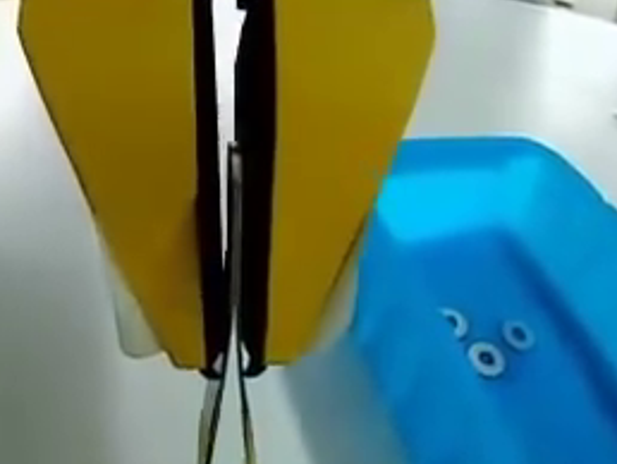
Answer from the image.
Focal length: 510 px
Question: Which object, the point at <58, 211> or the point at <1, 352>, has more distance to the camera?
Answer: Farther: the point at <58, 211>

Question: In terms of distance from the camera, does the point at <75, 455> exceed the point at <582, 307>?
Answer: nope

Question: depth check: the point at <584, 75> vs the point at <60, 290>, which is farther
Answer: The more distant is the point at <584, 75>.

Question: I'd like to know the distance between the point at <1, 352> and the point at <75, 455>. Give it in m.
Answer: Approximately 0.054 metres.

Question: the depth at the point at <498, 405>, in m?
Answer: The depth is 0.168 metres.

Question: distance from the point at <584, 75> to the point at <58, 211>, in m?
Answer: Best guess: 0.559 metres.

